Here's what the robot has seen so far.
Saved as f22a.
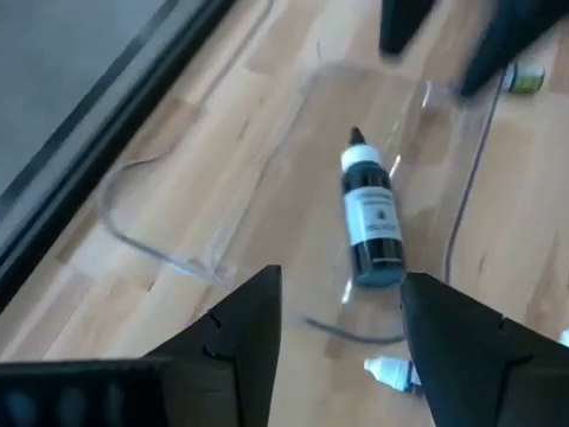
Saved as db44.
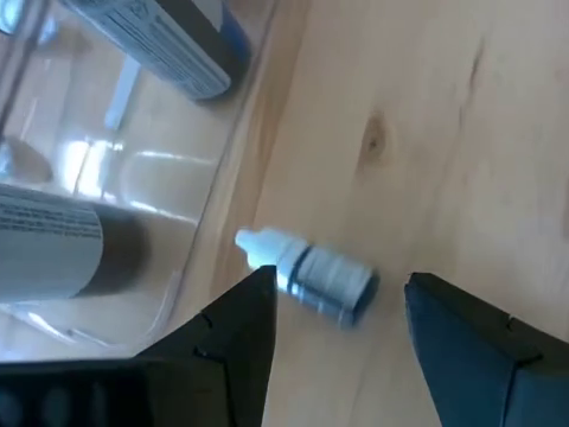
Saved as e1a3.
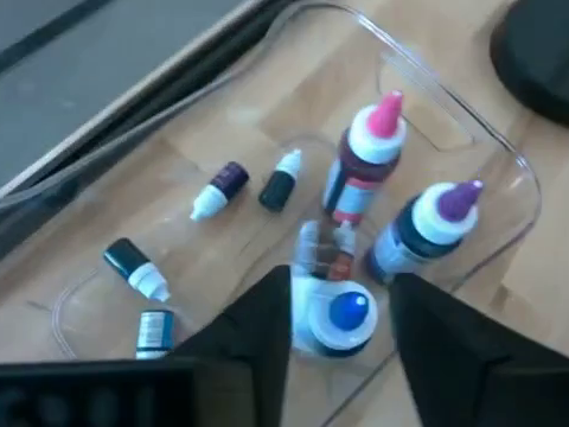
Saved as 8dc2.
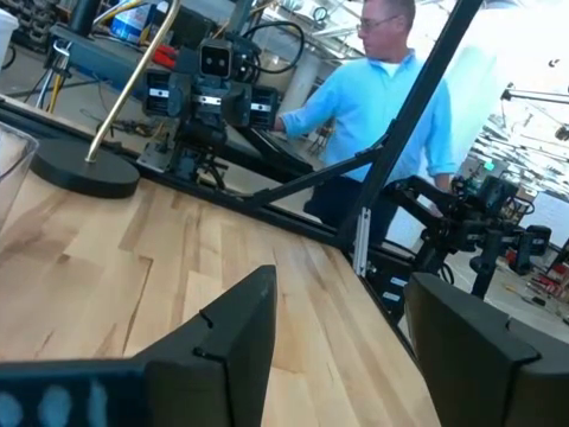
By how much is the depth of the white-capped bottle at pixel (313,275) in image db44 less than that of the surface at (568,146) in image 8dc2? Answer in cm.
371.5

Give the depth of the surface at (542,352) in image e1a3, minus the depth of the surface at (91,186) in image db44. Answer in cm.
-11.2

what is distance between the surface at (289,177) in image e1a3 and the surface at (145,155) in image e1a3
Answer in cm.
10.9

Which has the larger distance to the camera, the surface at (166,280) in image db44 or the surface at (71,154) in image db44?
surface at (71,154) in image db44

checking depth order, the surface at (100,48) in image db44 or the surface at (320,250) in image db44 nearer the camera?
surface at (320,250) in image db44

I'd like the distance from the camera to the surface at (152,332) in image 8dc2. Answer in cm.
29.5

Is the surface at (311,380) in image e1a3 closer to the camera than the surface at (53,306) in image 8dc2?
Yep.

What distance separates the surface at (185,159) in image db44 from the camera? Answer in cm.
15.7

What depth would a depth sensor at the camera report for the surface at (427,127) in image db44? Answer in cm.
12.5

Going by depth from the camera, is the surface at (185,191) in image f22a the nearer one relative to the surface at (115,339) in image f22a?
Nope.

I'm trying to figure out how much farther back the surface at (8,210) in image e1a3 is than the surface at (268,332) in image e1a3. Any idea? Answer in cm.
18.8

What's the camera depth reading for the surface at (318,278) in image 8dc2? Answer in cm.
50.3

